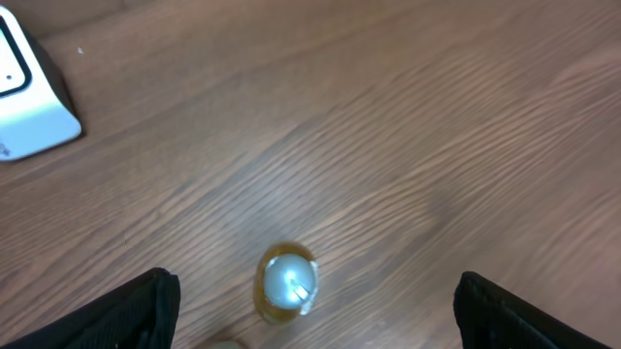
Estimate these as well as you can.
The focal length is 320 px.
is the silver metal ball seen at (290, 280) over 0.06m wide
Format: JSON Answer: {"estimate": false}
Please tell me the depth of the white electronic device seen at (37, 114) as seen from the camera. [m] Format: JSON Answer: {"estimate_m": 0.304}
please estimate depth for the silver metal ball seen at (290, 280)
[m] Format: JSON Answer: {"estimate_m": 0.182}
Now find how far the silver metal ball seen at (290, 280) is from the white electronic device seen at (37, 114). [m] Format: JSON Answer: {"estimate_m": 0.307}
